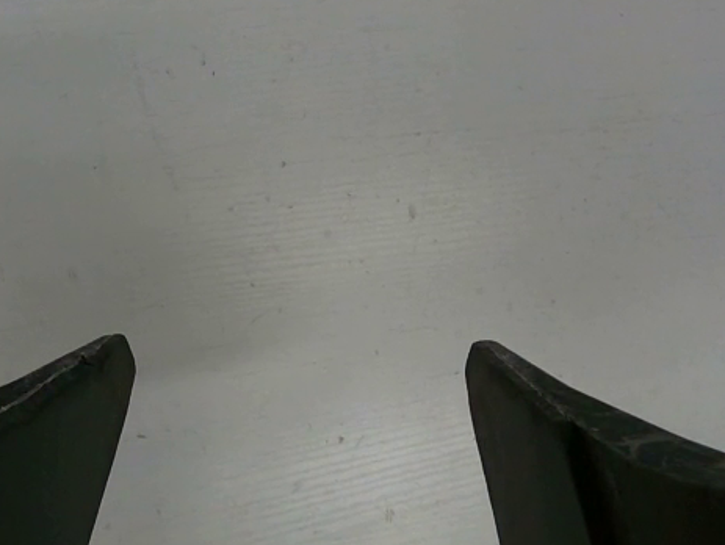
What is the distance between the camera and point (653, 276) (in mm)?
348

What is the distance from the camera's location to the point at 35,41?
28.0 centimetres

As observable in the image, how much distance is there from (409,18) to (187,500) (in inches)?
10.48

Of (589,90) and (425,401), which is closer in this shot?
(425,401)

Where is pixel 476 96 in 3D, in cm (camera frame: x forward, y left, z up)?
(33.0, -6.0, 9.3)

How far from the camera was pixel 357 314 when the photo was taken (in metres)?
0.31

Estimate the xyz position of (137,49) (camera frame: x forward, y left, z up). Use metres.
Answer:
(0.291, 0.109, 0.108)

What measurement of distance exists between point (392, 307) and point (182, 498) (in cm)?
13.6

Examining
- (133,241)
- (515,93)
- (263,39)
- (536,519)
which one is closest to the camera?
(536,519)

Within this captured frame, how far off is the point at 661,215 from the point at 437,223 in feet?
0.43

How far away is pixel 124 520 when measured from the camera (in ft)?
0.90

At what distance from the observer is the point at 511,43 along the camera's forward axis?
337 millimetres

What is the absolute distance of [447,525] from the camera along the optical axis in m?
0.31

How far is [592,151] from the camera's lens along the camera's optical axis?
1.129 feet

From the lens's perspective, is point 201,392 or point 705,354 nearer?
point 201,392

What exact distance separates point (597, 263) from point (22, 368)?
294 millimetres

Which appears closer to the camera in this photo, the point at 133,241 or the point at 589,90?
the point at 133,241

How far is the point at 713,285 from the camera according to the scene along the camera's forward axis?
1.168 feet

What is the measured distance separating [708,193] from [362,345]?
218 mm

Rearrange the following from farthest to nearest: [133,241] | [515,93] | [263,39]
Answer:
[515,93] > [263,39] > [133,241]

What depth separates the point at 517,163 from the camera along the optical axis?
1.093ft

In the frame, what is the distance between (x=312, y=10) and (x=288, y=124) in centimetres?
6.1

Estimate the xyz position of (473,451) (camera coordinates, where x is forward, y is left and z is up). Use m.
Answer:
(0.316, -0.056, -0.091)
